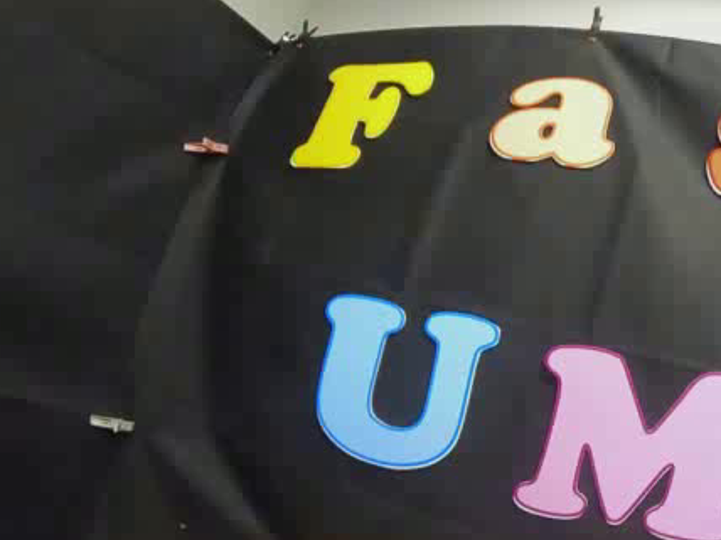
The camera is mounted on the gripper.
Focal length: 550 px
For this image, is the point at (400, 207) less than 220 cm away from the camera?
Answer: Yep
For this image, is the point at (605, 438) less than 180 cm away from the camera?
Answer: Yep
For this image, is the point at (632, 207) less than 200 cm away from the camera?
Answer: Yep
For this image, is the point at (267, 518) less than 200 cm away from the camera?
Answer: Yep
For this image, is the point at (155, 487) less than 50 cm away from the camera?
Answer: Nope
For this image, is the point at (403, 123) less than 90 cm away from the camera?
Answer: Nope
